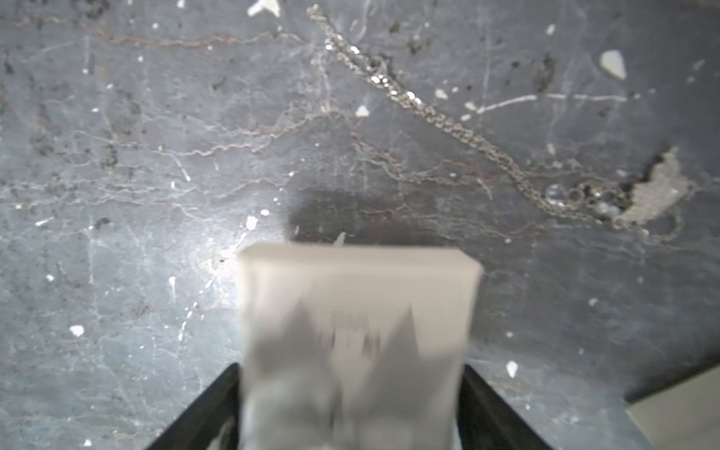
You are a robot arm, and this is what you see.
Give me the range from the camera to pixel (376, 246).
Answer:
Roughly 10.7 centimeters
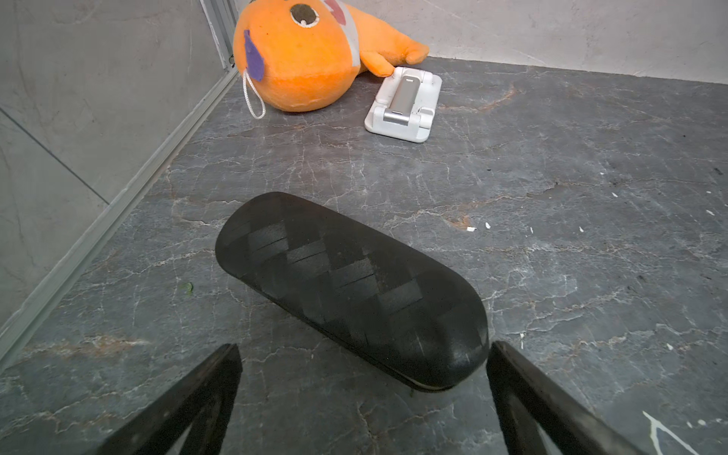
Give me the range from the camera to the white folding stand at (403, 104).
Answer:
Roughly 24.3 centimeters
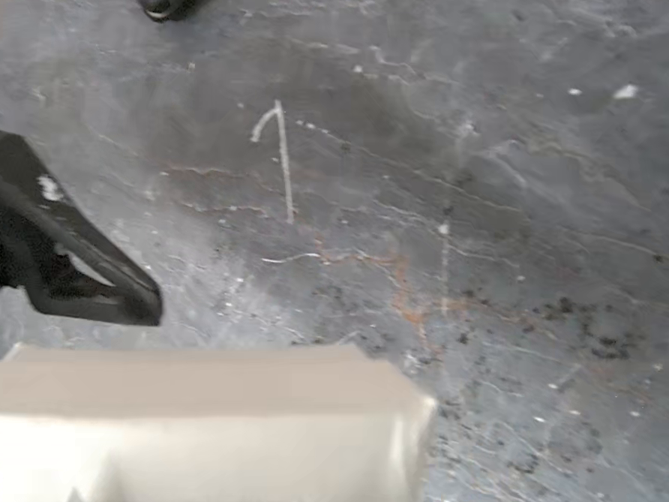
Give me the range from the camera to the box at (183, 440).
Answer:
Roughly 6.5 centimeters
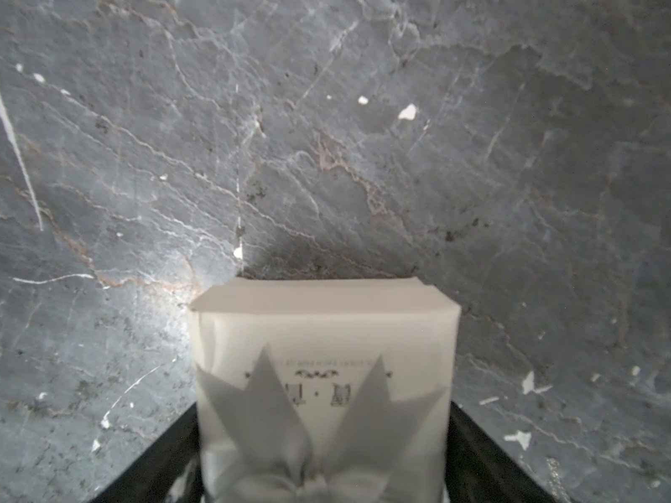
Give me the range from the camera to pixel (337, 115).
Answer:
Roughly 9.9 centimeters
